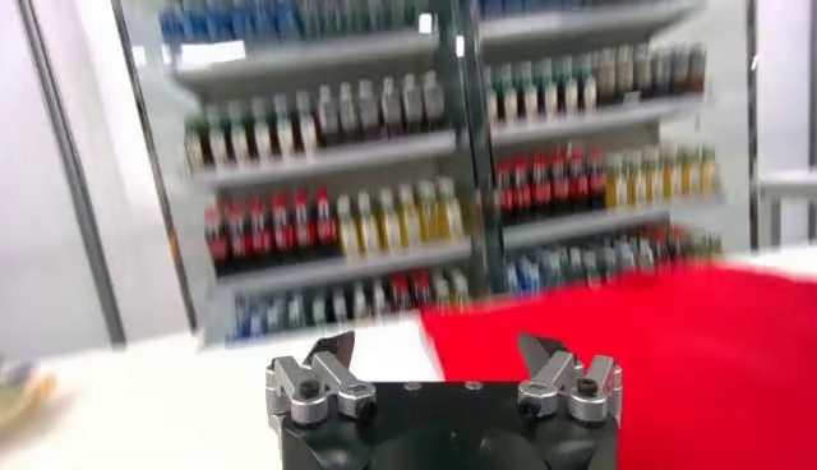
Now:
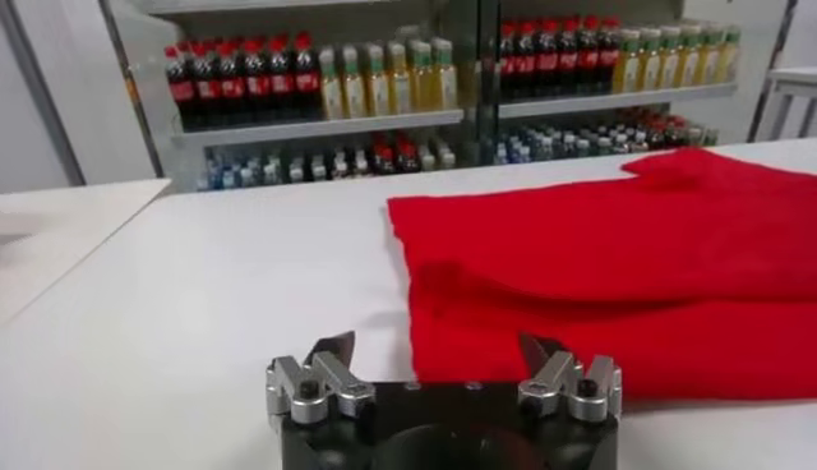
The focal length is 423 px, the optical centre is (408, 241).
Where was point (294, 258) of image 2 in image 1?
hidden
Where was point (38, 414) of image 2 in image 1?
out of view
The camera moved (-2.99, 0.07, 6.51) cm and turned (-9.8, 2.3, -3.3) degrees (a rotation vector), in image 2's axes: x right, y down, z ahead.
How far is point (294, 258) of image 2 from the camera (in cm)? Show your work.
Match in image 1: hidden, so can't triangulate
Estimated depth ≈ 39.1 cm
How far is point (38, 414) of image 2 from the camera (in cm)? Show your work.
Match in image 1: out of view, so can't triangulate
Estimated depth ≈ 24.4 cm
